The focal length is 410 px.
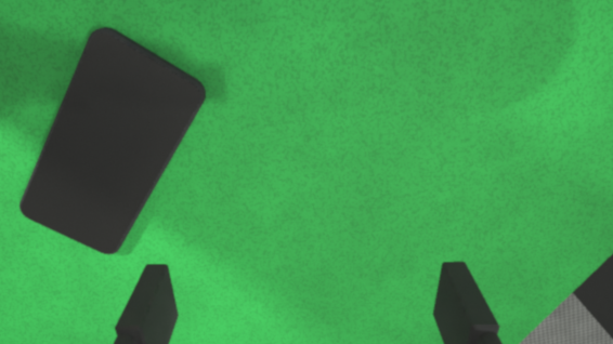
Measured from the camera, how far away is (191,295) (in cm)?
30.5

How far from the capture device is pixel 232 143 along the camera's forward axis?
0.827ft

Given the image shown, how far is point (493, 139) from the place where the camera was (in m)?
0.26

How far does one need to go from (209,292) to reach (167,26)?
18.8 cm

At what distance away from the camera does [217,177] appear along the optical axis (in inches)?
10.32

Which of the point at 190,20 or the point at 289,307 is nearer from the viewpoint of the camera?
the point at 190,20

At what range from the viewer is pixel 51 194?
25.5 centimetres

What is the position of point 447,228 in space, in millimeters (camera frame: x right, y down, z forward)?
(96, 39, 285)

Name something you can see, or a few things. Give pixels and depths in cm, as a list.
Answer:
- phone (111, 141): 24.0 cm

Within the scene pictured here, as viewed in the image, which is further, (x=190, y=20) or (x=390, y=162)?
(x=390, y=162)

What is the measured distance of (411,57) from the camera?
23.3cm

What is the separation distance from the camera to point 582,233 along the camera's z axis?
28.9cm

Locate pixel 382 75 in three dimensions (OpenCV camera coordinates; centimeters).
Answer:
(4.3, -5.5, 23.6)

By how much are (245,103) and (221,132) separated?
24 millimetres

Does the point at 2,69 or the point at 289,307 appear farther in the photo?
the point at 289,307

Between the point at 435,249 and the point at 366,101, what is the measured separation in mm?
121

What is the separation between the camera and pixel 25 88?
233mm

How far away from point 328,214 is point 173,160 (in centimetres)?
10.7
